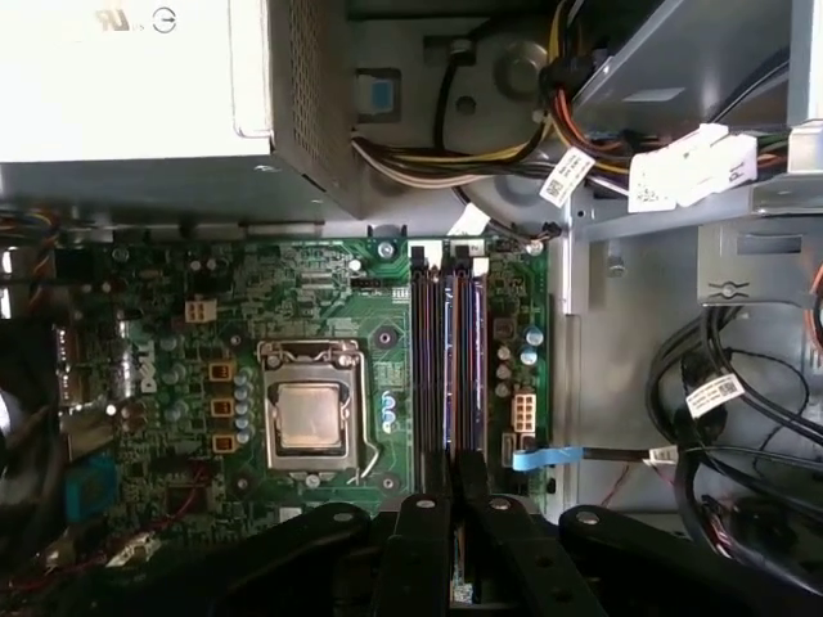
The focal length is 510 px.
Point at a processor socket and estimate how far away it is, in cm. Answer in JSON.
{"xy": [309, 422], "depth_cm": 25.3}
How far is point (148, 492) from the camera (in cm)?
26.3
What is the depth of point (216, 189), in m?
0.150
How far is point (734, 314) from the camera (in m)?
0.261
